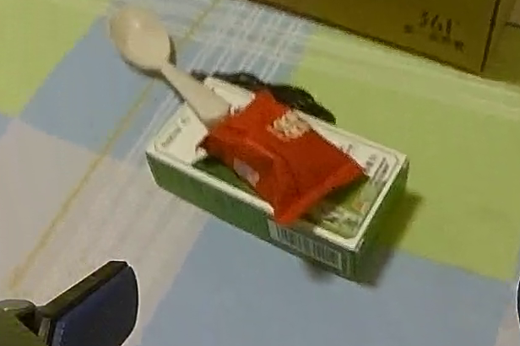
Making a two-panel strip of the white plastic spoon located at (140,35) and the red snack packet located at (267,142) arranged as they are in the photo, which panel goes on the left, the white plastic spoon located at (140,35) or the red snack packet located at (267,142)? -> the white plastic spoon
Sweeping a ruler's edge bottom-to-top across the picture, which object does it meet first, the red snack packet located at (267,142) or the white plastic spoon located at (140,35)? -> the red snack packet
Suppose the red snack packet located at (267,142) leans over sideways onto the white plastic spoon located at (140,35). Which side of the red snack packet located at (267,142) should be propped, right or left, camera's view? -> left
If the image were displayed upside down on a monitor, which of the red snack packet located at (267,142) or the white plastic spoon located at (140,35) would a viewer see further down the screen? -> the white plastic spoon
